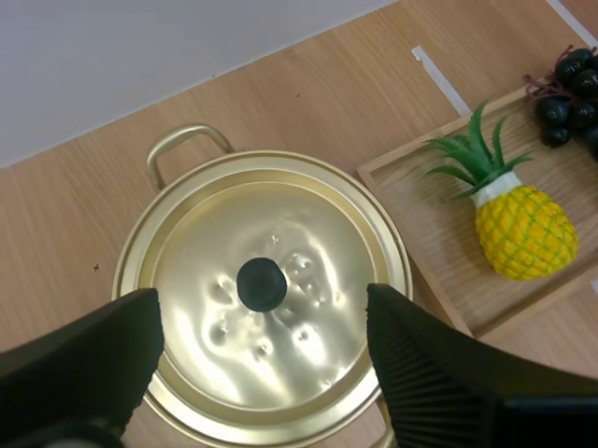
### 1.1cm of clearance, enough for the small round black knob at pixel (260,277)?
nope

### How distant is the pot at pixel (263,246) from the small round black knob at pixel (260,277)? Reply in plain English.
They're about 3.4cm apart.

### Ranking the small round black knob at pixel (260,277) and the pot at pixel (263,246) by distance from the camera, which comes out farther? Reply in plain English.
The pot is the more distant one.

